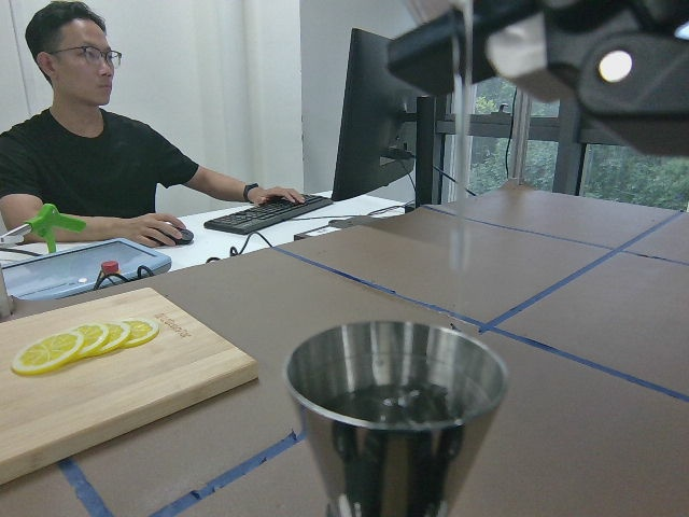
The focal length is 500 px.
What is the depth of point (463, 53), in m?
0.16
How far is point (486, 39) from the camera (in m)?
0.16
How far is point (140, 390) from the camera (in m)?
0.40
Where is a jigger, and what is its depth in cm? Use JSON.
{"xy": [398, 399], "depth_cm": 16.3}
